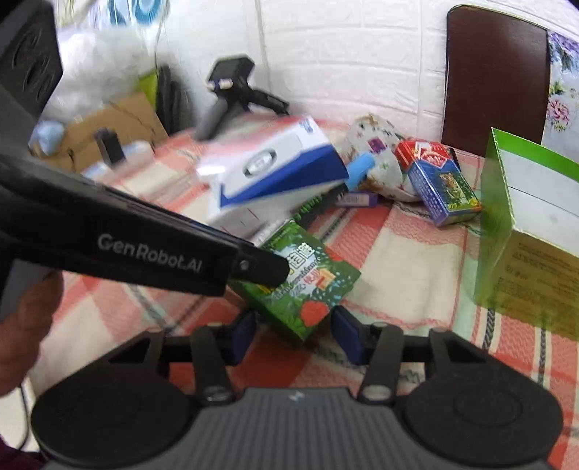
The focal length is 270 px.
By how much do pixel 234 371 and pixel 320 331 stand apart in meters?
0.057

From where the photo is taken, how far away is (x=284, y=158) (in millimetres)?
210

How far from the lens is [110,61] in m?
0.482

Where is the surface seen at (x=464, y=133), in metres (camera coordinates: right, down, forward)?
(0.278, -0.169, 0.351)

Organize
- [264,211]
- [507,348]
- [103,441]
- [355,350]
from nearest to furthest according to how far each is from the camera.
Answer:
[103,441] < [355,350] < [507,348] < [264,211]

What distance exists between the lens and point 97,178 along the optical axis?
0.362 meters

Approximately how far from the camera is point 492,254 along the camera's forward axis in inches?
5.62

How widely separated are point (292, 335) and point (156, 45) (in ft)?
2.990

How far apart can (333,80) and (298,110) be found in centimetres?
10.9

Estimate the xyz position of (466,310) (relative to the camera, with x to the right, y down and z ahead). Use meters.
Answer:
(0.118, 0.049, 0.149)

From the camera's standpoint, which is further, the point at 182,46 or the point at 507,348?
the point at 182,46

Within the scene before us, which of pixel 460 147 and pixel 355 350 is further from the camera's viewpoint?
pixel 460 147

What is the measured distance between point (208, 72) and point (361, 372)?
738 millimetres

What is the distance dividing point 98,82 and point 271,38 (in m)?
0.442

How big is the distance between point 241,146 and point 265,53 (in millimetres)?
333

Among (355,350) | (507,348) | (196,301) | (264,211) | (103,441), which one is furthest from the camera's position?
(264,211)

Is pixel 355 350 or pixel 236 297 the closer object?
pixel 355 350

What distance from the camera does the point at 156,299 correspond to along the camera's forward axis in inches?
7.51

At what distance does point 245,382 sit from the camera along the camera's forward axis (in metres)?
0.136

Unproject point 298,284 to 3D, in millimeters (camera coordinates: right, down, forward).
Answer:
(5, 27, 145)

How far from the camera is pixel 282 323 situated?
0.138 metres

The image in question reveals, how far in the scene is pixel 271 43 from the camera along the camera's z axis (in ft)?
1.542

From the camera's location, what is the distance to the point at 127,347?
7.0 centimetres
